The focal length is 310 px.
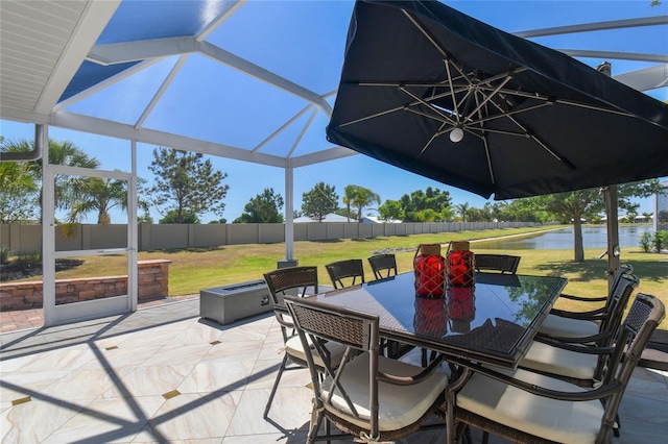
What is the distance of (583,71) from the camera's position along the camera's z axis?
52.5 inches

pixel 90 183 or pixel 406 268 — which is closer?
pixel 90 183

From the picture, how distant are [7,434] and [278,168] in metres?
4.92

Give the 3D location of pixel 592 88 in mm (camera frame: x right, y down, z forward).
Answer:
(1066, -553, 1289)

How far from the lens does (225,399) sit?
7.55ft

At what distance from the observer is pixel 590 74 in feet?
4.40

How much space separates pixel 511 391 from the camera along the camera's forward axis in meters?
1.45

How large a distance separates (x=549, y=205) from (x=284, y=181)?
196 inches

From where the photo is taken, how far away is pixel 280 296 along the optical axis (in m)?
2.11

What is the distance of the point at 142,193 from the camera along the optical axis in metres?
16.3

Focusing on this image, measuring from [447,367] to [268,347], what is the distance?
5.69 feet

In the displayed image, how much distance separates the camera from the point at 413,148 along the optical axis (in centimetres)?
264

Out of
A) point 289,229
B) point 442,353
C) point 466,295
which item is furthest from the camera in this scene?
point 289,229

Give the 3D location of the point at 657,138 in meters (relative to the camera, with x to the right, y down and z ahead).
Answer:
(1.94, -0.51, 1.88)

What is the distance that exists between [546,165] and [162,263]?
5.87 metres

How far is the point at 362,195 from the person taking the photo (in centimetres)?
2364

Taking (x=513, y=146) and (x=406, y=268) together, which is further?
(x=406, y=268)

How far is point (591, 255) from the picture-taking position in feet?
14.6

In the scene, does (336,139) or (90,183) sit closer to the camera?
(336,139)

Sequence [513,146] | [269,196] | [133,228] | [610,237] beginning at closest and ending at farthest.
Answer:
[513,146] < [610,237] < [133,228] < [269,196]

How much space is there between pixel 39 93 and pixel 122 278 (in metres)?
2.58

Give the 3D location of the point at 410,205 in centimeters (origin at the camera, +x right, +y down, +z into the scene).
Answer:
(499, -105, 2031)

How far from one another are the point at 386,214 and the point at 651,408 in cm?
2102
